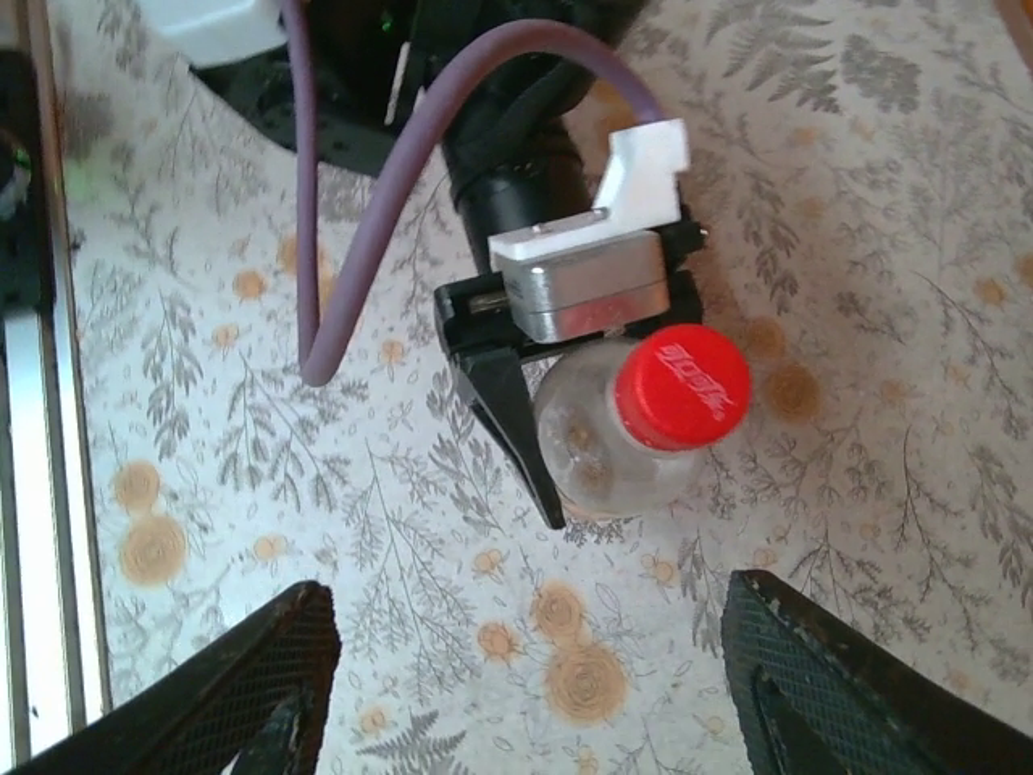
Q: Does the red cap measure less than 10 millimetres from side to side?
A: no
Q: Range to the red cap (mm)? Roughly is fine. Just the number.
A: 143
